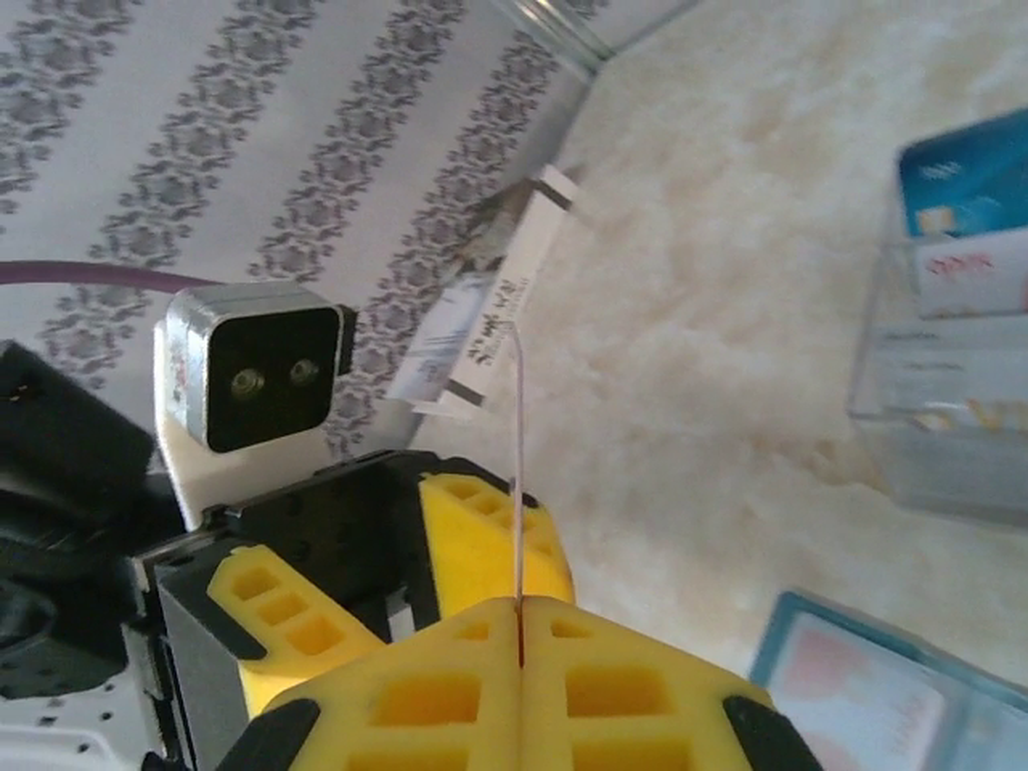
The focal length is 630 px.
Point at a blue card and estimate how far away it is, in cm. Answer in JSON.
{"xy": [964, 169], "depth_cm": 21.6}
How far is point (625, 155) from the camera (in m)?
0.602
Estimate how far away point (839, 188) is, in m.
0.351
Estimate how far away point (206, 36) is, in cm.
64.3
